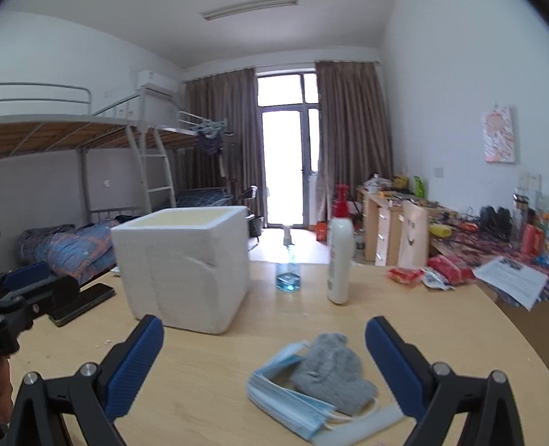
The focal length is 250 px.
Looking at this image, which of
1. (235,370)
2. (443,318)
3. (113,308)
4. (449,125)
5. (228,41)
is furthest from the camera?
(228,41)

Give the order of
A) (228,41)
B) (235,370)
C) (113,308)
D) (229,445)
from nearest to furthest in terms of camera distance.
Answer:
(229,445), (235,370), (113,308), (228,41)

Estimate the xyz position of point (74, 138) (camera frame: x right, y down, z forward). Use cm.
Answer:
(-174.4, -81.5, 152.9)

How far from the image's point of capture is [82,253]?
43.62 inches

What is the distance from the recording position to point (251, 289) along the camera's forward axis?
467mm

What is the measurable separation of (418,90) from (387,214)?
1.493m

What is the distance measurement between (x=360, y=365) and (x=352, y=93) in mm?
3821

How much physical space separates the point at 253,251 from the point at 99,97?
2768 mm

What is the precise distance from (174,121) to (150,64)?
1.132 meters

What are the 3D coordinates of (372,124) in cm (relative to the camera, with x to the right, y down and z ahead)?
(145.8, -149.3, 323.4)

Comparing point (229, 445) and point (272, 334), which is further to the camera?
point (272, 334)

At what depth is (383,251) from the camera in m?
1.702

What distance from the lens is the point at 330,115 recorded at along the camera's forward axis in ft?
10.993

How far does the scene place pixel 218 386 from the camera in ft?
0.729

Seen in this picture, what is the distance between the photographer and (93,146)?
2.033 metres

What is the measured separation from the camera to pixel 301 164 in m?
3.788

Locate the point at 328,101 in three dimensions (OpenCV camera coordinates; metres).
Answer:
(0.825, -1.854, 3.316)

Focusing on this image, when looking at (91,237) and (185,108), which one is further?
(185,108)

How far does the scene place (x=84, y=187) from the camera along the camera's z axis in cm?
204.7

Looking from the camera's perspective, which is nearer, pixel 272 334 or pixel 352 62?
pixel 272 334

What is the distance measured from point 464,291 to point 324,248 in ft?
8.673

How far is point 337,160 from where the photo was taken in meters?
3.448

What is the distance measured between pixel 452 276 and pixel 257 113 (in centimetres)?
374.7
